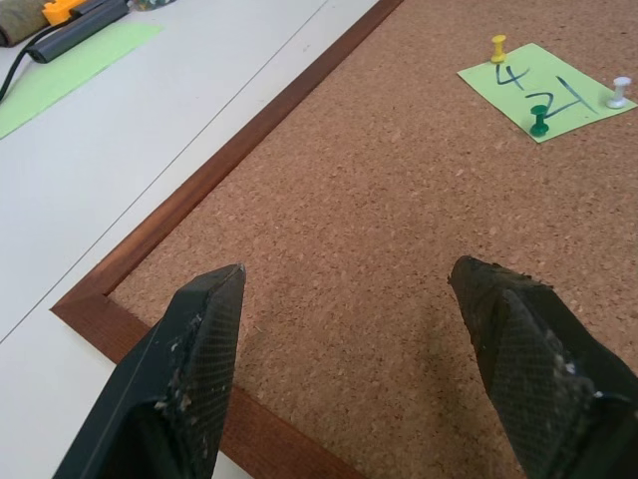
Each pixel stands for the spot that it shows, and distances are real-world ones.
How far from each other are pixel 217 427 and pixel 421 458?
65 millimetres

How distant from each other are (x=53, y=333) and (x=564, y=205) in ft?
0.77

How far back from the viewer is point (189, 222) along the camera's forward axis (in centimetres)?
19.6

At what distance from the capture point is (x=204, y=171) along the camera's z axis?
0.719 feet

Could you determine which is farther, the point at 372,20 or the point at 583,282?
the point at 372,20

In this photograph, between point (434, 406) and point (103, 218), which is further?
point (103, 218)

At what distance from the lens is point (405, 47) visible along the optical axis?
0.848ft

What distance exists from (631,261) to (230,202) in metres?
0.17

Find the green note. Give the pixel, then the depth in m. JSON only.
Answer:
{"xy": [543, 88], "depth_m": 0.201}

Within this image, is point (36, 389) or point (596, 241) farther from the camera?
point (36, 389)

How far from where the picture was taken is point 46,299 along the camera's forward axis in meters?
0.20

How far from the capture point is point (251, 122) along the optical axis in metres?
0.24

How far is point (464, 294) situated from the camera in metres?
0.11

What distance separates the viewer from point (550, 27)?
0.777 ft

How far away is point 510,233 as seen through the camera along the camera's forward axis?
0.15 metres

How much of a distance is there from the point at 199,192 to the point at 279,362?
10.9cm

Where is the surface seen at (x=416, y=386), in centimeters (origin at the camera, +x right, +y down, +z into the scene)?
(3.1, 4.6, 12.4)

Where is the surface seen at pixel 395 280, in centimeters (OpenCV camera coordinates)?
(2.9, 1.5, 14.9)
